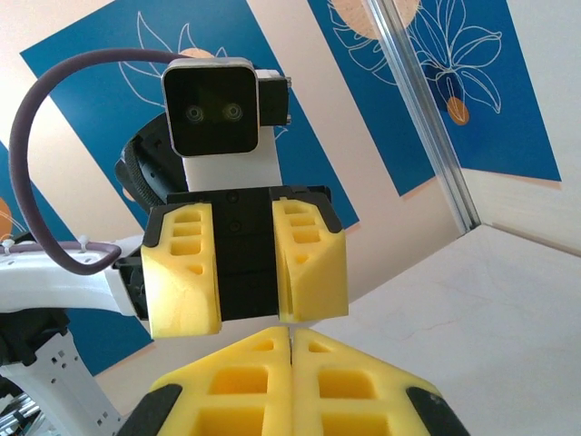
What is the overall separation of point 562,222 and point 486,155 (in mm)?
177

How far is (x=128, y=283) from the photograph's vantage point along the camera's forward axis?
29.4cm

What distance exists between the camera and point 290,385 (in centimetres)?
6.4

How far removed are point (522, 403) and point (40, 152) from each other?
0.871m

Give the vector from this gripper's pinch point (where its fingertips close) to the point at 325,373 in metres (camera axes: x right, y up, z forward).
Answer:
(0.006, 0.003, -0.023)

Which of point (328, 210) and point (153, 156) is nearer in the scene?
point (328, 210)

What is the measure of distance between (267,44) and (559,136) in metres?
0.527

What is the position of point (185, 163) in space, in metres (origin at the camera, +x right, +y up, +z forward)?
(-0.051, 0.027, 0.178)

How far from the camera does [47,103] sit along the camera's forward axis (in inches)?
26.14

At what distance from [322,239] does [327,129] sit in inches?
26.01

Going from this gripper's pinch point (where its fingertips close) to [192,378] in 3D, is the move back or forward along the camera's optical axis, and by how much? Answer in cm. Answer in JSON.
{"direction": "back", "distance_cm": 2.8}

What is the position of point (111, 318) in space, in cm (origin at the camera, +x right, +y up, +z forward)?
(-38.5, -21.8, 76.9)

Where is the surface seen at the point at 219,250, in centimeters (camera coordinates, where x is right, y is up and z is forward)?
(-3.5, -1.6, 18.1)

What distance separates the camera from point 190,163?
0.178 meters

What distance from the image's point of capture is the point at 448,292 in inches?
25.74

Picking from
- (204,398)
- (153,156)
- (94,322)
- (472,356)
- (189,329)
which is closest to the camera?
(204,398)

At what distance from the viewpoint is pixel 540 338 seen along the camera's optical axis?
1.576 ft

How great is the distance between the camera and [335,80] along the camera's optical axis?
0.741 meters

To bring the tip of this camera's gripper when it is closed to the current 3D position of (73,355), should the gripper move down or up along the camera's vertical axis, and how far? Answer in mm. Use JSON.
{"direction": "down", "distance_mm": 137}

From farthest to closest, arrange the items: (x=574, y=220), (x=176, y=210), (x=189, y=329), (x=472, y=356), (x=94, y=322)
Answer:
(x=94, y=322)
(x=574, y=220)
(x=472, y=356)
(x=176, y=210)
(x=189, y=329)

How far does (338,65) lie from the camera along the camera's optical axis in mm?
736

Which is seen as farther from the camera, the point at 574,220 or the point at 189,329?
the point at 574,220

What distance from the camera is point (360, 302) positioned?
2.499 feet

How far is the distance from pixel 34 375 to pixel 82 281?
0.178 m

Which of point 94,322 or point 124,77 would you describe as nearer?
point 124,77

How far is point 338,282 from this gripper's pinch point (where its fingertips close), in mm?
40

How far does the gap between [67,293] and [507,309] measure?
59.3 centimetres
